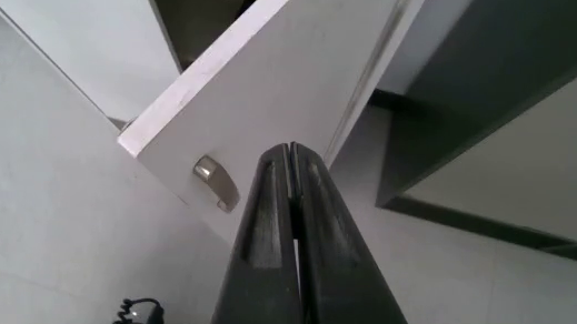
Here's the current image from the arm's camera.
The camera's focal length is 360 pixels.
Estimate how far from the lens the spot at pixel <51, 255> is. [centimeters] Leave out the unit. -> 100.2
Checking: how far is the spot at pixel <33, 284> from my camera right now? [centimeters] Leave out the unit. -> 98.1
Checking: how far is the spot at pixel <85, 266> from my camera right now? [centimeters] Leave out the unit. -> 99.3
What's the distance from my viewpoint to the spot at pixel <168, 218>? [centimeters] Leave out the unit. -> 103.0
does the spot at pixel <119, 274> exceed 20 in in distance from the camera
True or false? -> true
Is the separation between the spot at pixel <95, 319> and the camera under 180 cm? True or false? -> true
